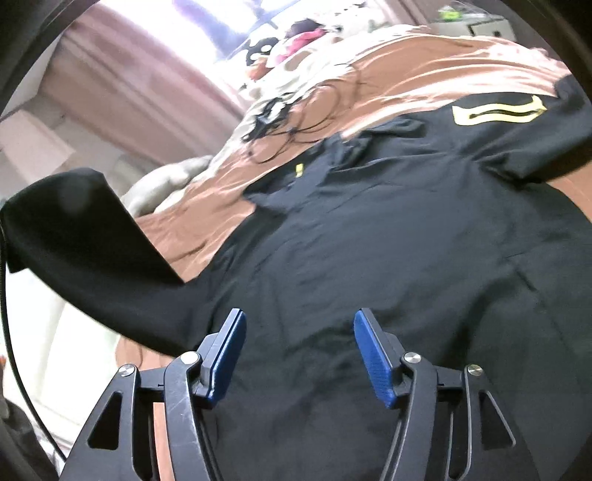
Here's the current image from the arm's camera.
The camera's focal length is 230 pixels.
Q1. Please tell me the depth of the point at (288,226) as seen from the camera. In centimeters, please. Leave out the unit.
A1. 35.2

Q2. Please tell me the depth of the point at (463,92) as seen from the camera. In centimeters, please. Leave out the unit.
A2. 23.8

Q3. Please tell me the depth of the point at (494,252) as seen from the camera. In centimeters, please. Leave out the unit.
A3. 13.2

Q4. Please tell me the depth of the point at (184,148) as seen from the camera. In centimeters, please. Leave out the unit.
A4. 124.4

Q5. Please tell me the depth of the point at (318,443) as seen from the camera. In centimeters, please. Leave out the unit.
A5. 14.4

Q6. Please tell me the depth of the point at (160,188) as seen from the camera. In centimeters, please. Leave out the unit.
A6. 86.8

